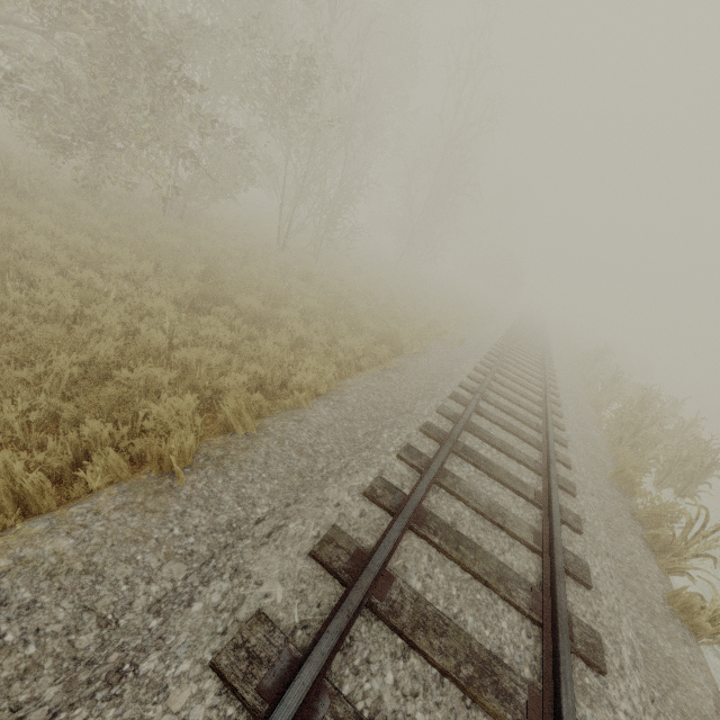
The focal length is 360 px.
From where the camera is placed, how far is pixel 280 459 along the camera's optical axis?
13.2 ft

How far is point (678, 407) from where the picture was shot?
1590 centimetres

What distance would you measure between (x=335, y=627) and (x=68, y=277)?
24.0ft

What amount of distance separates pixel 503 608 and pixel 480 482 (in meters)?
1.85

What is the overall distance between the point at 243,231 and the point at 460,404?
12.4 meters

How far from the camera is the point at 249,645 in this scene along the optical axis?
2178 mm

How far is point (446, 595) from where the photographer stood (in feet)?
10.2

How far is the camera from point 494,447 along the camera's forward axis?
6059mm

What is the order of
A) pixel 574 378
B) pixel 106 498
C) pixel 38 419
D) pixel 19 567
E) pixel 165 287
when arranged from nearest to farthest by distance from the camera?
1. pixel 19 567
2. pixel 106 498
3. pixel 38 419
4. pixel 165 287
5. pixel 574 378

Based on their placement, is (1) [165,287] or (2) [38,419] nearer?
(2) [38,419]

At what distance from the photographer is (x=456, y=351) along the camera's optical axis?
11594mm

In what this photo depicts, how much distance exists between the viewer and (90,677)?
189 cm

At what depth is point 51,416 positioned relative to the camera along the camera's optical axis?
3.85m

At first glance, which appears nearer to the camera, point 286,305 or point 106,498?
point 106,498

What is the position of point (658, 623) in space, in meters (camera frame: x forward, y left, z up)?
(4.10, -3.40, -3.00)

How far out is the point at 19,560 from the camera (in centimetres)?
229

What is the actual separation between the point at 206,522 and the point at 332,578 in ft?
3.72

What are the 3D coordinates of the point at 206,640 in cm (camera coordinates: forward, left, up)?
(216, 92, -169)

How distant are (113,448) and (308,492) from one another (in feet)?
6.71

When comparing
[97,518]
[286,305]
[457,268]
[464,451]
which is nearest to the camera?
[97,518]

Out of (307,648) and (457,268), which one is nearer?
(307,648)
